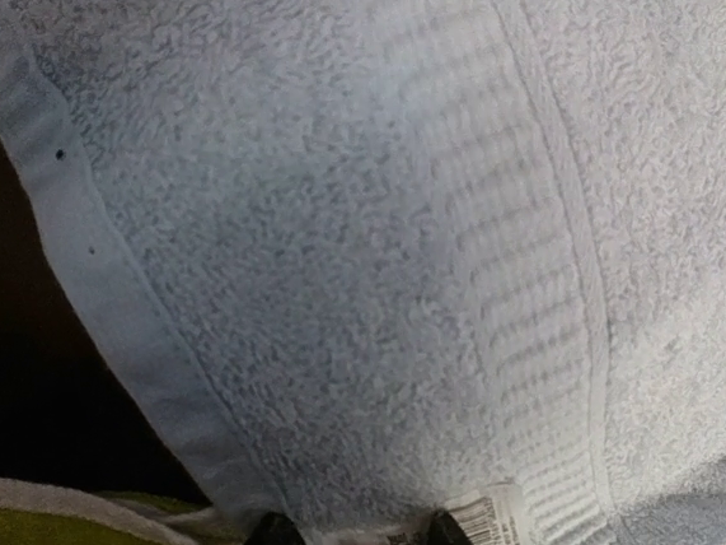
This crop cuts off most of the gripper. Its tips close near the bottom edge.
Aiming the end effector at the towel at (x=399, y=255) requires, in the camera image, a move up.
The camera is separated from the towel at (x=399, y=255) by 0.063 m.
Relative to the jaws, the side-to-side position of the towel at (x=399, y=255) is 0.006 m to the right.
